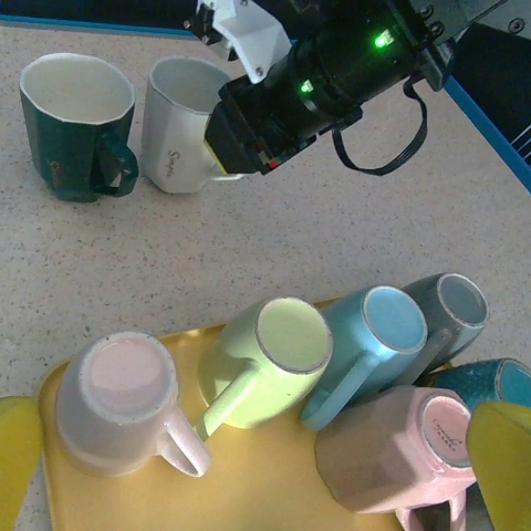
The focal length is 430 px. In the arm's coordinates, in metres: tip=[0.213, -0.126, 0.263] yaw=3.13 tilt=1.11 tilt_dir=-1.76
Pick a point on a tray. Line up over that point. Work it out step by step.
Tray: pixel (262, 486)
Where the gripper would land: (127, 516)
Error right in the picture ≈ 0.098 m
Error up in the picture ≈ 0.023 m
Picture right, in the arm's axes = (cos(yaw), sin(yaw)) = (cos(3.13), sin(3.13)) = (-1.000, 0.012)
Picture up, in the arm's axes = (-sin(yaw), cos(yaw)) = (-0.012, -1.000)
Move = error right · picture right + error up · picture up = 0.098 · (-1.000, 0.012) + 0.023 · (-0.012, -1.000) = (-0.098, -0.022) m
Goal = tip + move = (0.213, -0.126) + (-0.098, -0.022) = (0.115, -0.148) m
Length of the move = √((-0.098)² + (-0.022)²) = 0.100 m
Lined up before moving (within 0.02 m)? 0.100 ≥ 0.02, so no
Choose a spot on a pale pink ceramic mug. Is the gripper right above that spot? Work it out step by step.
Pale pink ceramic mug: pixel (120, 417)
Where the gripper would land: (127, 516)
Error right in the picture ≈ -0.020 m
Error up in the picture ≈ 0.037 m
Picture right, in the arm's axes = (cos(yaw), sin(yaw)) = (cos(3.13), sin(3.13)) = (-1.000, 0.012)
Picture up, in the arm's axes = (-sin(yaw), cos(yaw)) = (-0.012, -1.000)
Move = error right · picture right + error up · picture up = -0.020 · (-1.000, 0.012) + 0.037 · (-0.012, -1.000) = (0.020, -0.037) m
Goal = tip + move = (0.213, -0.126) + (0.020, -0.037) = (0.233, -0.163) m
Length of the move = √(0.020² + (-0.037)²) = 0.042 m
Lined up (within 0.02 m)? 0.042 ≥ 0.02, so no
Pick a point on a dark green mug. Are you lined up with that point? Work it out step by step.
Dark green mug: pixel (77, 99)
Where the gripper would land: (127, 516)
Error right in the picture ≈ -0.098 m
Error up in the picture ≈ 0.288 m
Picture right, in the arm's axes = (cos(yaw), sin(yaw)) = (cos(3.13), sin(3.13)) = (-1.000, 0.012)
Picture up, in the arm's axes = (-sin(yaw), cos(yaw)) = (-0.012, -1.000)
Move = error right · picture right + error up · picture up = -0.098 · (-1.000, 0.012) + 0.288 · (-0.012, -1.000) = (0.095, -0.289) m
Goal = tip + move = (0.213, -0.126) + (0.095, -0.289) = (0.308, -0.415) m
Length of the move = √(0.095² + (-0.289)²) = 0.304 m
Lined up (within 0.02 m)? 0.304 ≥ 0.02, so no
